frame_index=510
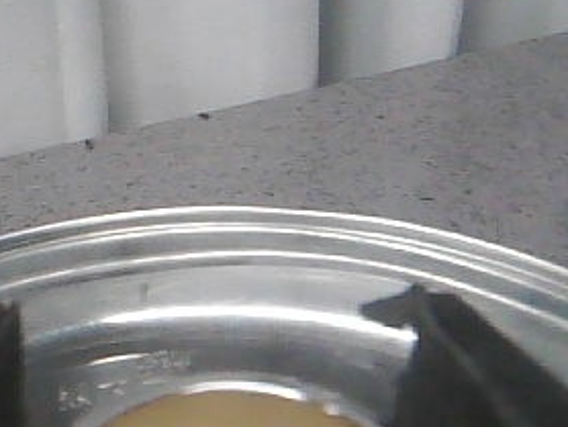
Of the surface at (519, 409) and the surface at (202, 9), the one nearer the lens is the surface at (519, 409).
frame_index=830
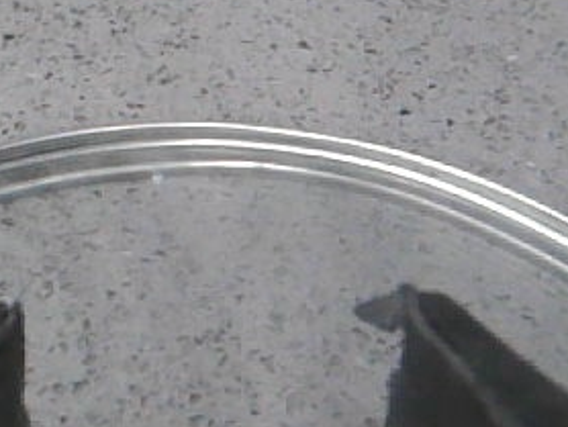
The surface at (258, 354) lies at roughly 19.9 centimeters from the camera.
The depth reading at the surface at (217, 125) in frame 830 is 23.5 centimeters.
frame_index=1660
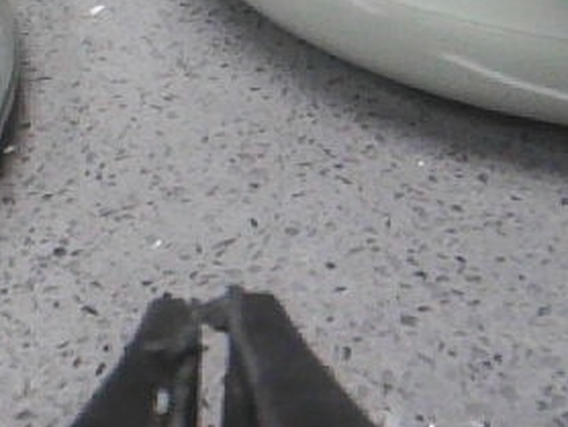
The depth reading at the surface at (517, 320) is 18.8 centimeters.
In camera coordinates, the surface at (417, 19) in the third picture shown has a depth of 20.2 centimeters.
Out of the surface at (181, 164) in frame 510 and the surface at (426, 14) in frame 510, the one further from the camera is the surface at (426, 14) in frame 510.
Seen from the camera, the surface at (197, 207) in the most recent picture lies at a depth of 20.8 centimeters.
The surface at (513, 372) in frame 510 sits 9.5 centimeters from the camera.
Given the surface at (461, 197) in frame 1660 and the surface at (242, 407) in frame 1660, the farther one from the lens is the surface at (461, 197) in frame 1660.
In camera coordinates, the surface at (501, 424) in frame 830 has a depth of 8.8 centimeters.
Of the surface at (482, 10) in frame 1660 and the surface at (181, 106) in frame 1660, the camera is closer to the surface at (482, 10) in frame 1660.
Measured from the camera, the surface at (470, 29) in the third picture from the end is 60.7 centimeters away.
